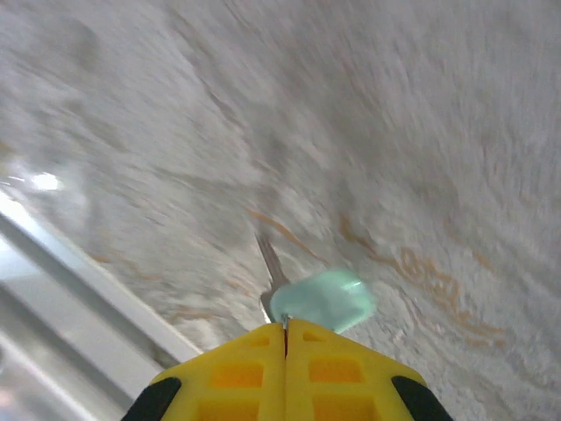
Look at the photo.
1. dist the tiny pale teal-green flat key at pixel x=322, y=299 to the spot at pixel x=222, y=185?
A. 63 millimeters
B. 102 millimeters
A.
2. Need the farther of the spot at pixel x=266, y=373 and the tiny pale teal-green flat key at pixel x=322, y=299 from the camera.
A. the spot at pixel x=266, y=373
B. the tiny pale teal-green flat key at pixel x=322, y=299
B.
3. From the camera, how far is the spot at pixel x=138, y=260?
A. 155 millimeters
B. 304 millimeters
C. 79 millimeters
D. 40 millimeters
A.
